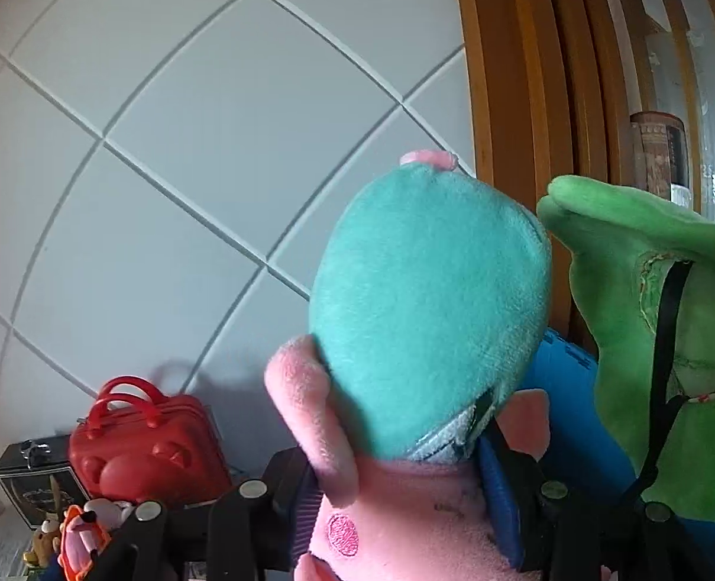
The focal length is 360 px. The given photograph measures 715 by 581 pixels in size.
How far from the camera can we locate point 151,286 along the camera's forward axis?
23.33 inches

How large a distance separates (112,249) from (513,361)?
0.688 metres

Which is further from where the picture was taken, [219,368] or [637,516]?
[219,368]

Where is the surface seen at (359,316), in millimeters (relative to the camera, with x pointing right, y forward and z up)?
(1, 95, -7)

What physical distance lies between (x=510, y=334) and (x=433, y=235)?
0.106ft

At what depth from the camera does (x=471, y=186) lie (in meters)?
0.099

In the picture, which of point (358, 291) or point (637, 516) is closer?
point (637, 516)

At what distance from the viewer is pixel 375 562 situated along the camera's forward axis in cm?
7.7

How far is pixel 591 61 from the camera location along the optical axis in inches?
24.24

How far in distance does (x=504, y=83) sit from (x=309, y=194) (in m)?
0.451

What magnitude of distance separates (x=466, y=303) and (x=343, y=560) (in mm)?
81

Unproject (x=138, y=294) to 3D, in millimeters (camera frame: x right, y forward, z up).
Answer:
(-407, 586, 3)

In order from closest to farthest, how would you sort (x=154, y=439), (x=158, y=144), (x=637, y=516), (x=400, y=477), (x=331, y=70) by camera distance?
(x=637, y=516) < (x=400, y=477) < (x=154, y=439) < (x=158, y=144) < (x=331, y=70)

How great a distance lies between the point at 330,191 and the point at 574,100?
58.8cm

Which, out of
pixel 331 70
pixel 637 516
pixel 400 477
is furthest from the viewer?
pixel 331 70

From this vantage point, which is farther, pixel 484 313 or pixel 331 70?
pixel 331 70

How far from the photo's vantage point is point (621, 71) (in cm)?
64.8

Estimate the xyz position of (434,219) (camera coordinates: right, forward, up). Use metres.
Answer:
(0.020, 0.094, 0.019)

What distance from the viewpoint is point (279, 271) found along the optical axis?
0.666 metres

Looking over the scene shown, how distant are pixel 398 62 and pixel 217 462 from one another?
0.844 metres

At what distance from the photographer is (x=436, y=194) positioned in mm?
97

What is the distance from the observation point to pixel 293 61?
59.0 centimetres

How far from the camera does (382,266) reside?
9.5 cm
